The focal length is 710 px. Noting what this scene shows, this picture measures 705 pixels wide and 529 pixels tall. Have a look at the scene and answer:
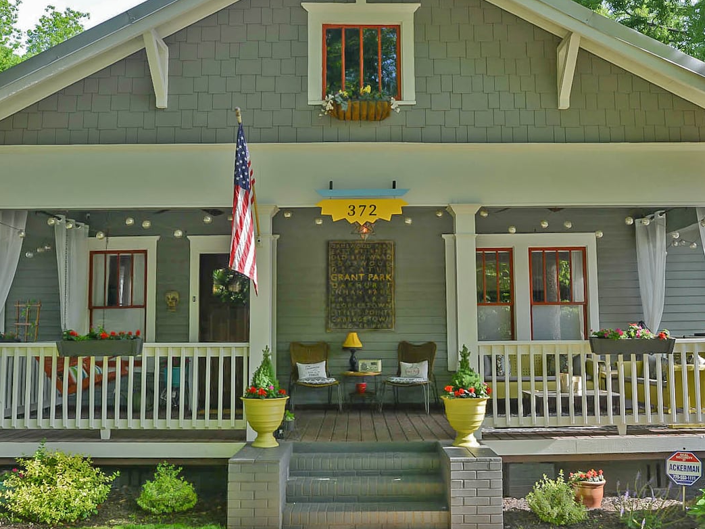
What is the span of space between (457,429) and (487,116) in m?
3.41

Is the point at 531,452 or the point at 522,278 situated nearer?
the point at 531,452

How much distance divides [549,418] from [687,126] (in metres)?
3.62

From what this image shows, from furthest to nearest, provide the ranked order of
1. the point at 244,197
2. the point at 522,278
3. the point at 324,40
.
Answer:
the point at 522,278
the point at 324,40
the point at 244,197

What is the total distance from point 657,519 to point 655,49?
15.1 ft

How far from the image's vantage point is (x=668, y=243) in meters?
10.3

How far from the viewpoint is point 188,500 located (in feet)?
23.1

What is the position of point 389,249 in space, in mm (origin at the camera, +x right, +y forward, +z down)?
(546, 10539, -217)

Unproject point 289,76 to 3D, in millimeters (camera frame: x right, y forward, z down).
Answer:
(-694, 7892, -2090)

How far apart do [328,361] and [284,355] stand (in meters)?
0.66

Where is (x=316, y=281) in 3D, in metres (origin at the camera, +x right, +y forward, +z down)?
(-0.52, 10.52, 0.25)

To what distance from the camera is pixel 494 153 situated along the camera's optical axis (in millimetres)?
7775

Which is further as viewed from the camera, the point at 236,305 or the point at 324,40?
the point at 236,305

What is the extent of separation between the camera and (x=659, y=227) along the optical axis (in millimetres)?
9803

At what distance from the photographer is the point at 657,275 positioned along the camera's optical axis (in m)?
9.70

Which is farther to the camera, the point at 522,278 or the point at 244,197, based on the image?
the point at 522,278

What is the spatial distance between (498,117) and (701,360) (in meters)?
3.99

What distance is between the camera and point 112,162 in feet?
25.8

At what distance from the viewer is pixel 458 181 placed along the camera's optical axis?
7.73 m

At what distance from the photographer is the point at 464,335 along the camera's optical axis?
24.8 feet

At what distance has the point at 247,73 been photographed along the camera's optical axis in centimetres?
790

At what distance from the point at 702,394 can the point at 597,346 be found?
5.07 feet

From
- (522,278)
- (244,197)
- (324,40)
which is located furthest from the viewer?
(522,278)
